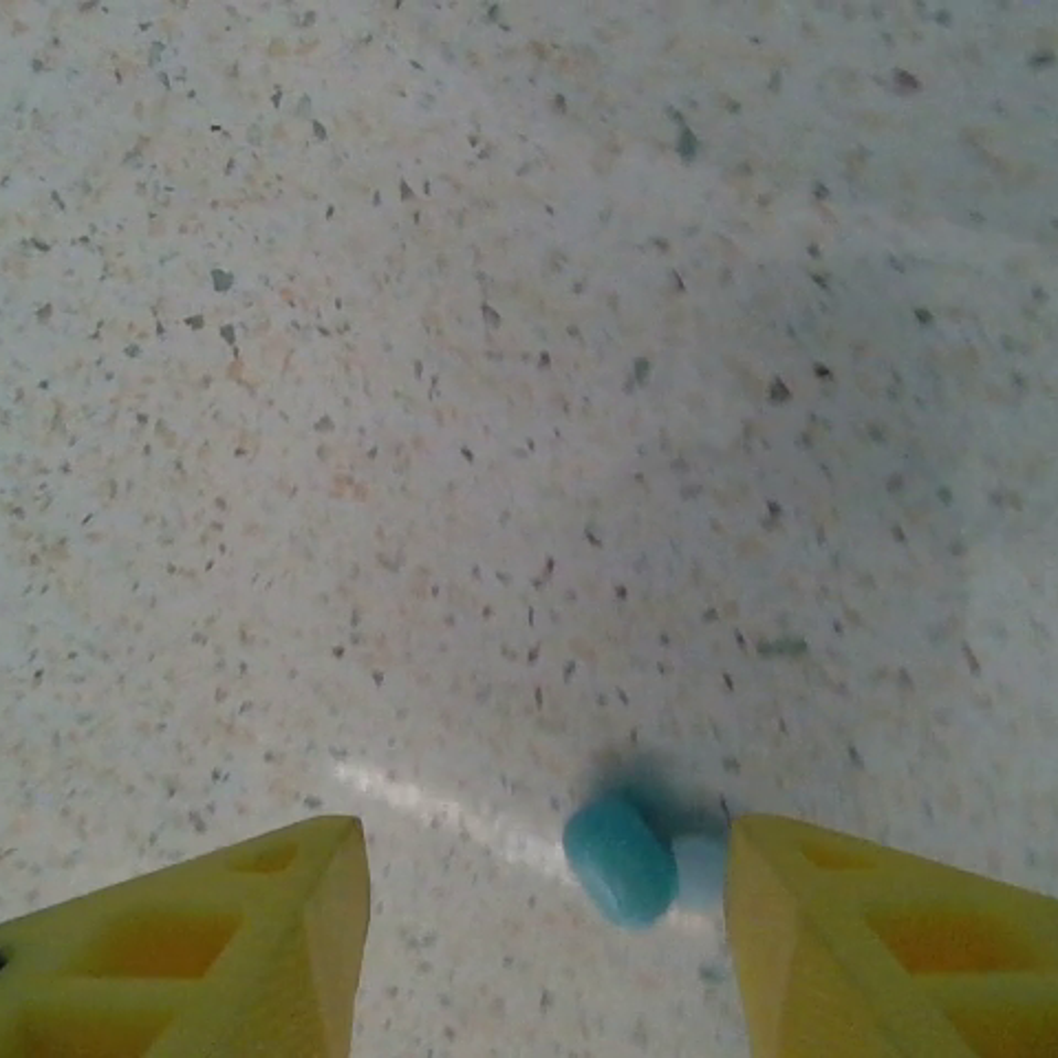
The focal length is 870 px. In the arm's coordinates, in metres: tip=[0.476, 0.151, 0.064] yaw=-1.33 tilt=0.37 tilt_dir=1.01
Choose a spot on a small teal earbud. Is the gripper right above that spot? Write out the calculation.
Small teal earbud: pixel (620, 856)
Spot straight below the gripper: (623, 693)
Gap right in the picture ≈ 0.002 m
Gap up in the picture ≈ -0.022 m
Picture right, in the arm's axes = (cos(yaw), sin(yaw)) = (cos(-1.33), sin(-1.33)) = (0.238, -0.971)
Picture up, in the arm's axes = (-sin(yaw), cos(yaw)) = (0.971, 0.238)
Move = gap right × picture right + gap up × picture up = 0.002 × (0.238, -0.971) + (-0.022) × (0.971, 0.238) = (-0.021, -0.007) m
Target = tip + move = (0.476, 0.151) + (-0.021, -0.007) = (0.455, 0.144) m
Distance to move = √((-0.021)² + (-0.007)²) = 0.022 m
Lined up (within 0.02 m)? 0.022 ≥ 0.02, so no
